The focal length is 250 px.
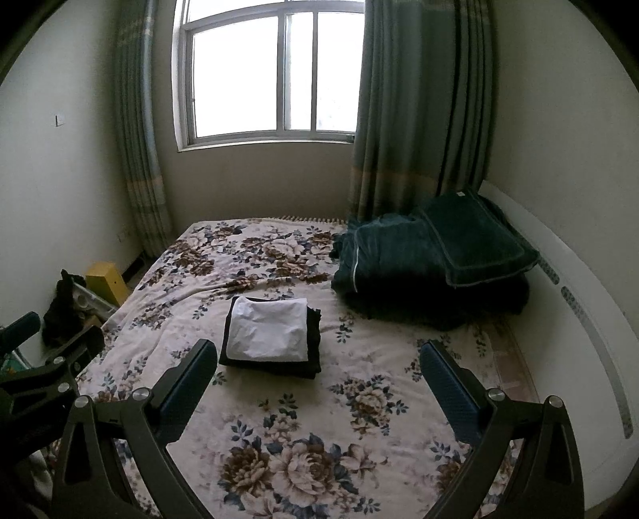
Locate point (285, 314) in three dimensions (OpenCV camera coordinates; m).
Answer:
(-0.105, 0.131, 0.763)

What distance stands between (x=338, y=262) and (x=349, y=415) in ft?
2.50

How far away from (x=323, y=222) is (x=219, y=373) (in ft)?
3.72

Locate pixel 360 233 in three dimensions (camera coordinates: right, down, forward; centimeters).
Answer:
(18.7, -17.9, 110.6)

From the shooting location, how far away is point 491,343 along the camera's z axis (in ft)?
2.79

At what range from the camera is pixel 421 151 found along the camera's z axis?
54.97 inches

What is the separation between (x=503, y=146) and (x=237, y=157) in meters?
1.82

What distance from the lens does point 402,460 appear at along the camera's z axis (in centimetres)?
52.1

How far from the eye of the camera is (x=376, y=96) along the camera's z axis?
116.8 centimetres

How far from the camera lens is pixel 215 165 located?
5.343 feet

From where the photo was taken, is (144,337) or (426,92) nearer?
(144,337)

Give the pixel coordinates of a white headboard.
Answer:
[587, 319]

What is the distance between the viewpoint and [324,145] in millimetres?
1507

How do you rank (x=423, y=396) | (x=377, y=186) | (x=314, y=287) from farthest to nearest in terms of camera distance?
(x=377, y=186)
(x=314, y=287)
(x=423, y=396)

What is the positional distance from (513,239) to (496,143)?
86.1 cm

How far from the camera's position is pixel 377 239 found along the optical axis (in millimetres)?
1019

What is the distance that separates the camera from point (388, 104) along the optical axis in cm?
119.3

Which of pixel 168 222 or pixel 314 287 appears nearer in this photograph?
pixel 314 287
